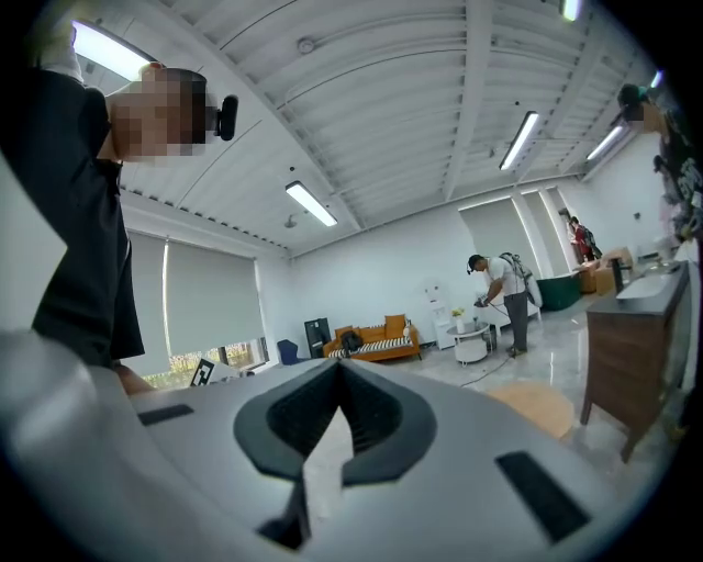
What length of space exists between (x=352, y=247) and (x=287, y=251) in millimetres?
1653

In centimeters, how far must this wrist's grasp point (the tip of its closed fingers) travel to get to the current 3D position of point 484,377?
225.5

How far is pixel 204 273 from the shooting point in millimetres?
2158

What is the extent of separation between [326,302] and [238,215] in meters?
2.521

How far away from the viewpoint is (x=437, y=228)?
3139 mm

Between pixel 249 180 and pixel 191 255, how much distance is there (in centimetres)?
147.7

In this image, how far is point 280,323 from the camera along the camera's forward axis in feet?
10.990

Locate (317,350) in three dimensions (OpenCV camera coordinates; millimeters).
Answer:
(-600, 1592, 3437)

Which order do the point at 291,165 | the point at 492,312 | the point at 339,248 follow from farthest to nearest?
the point at 339,248 → the point at 492,312 → the point at 291,165

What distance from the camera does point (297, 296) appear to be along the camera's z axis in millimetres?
4093

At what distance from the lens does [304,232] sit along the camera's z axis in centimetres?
345.5

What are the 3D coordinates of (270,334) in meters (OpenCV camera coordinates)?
(-1.492, 1.119, 3.055)

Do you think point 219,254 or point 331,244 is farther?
point 331,244

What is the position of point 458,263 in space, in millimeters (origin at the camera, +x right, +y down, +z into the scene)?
(2276, -292, 2931)

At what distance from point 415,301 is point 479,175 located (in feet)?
9.439

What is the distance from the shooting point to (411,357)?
2675 millimetres

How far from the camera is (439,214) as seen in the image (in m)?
3.143

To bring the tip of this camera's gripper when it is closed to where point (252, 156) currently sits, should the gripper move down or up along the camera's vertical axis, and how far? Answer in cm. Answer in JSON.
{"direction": "up", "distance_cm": 138.7}

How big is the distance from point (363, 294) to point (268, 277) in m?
2.083

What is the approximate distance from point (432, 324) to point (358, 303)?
158.8 centimetres

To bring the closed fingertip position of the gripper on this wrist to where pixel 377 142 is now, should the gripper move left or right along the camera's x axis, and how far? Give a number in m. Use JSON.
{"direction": "right", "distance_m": 0.393}

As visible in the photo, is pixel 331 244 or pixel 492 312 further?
pixel 331 244

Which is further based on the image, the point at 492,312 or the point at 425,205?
the point at 425,205

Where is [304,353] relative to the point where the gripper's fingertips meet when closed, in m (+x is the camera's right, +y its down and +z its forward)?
(-0.968, 1.771, 3.614)

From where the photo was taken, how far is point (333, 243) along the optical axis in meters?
3.908

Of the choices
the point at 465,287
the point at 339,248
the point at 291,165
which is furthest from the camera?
the point at 339,248

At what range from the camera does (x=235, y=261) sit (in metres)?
2.771
